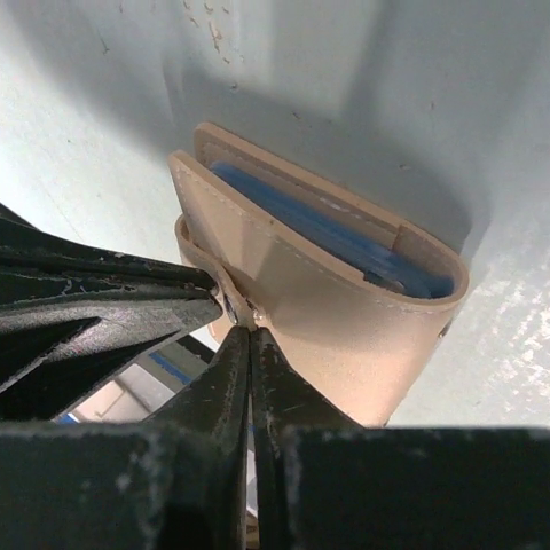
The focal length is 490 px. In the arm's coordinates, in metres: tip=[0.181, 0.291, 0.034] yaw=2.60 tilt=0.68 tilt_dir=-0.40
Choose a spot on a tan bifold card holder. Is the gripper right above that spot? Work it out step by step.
Tan bifold card holder: pixel (354, 331)
Where the gripper would land: (293, 286)
Offset right in the image ≈ 0.029 m
Offset up in the image ≈ 0.030 m (as if seen from straight overhead; perspective puts the point's pixel below the landing spot)
Image right, in the arm's axes = (cos(yaw), sin(yaw)) = (cos(2.60), sin(2.60)) = (-0.857, 0.516)
Image up, in the arm's axes = (-sin(yaw), cos(yaw)) = (-0.516, -0.857)
Move = offset right × image right + offset up × image up = 0.029 × (-0.857, 0.516) + 0.030 × (-0.516, -0.857) = (-0.040, -0.011) m
New position = tip + move = (0.181, 0.291) + (-0.040, -0.011) = (0.141, 0.280) m
Length of the move = √((-0.040)² + (-0.011)²) = 0.041 m
Lined up (within 0.02 m)? 0.041 ≥ 0.02, so no
